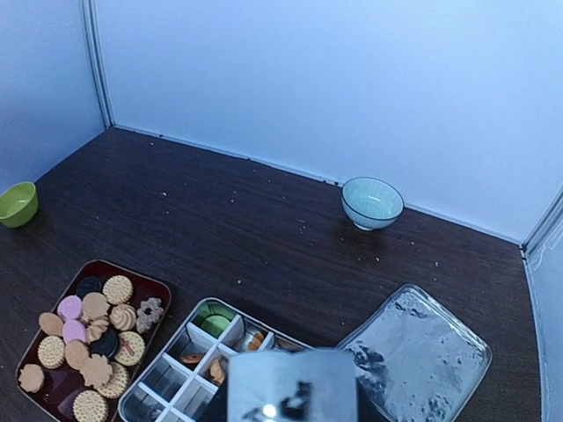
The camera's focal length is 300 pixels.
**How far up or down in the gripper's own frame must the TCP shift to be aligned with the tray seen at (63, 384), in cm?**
22.6 cm down.

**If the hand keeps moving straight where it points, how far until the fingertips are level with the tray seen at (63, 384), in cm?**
8.6 cm.

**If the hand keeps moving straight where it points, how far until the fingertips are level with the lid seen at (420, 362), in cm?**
16.6 cm.

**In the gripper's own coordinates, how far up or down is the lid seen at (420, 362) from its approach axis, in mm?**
240 mm down.

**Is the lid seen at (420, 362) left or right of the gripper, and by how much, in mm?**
181 mm right.

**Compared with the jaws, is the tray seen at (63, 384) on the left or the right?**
Left.

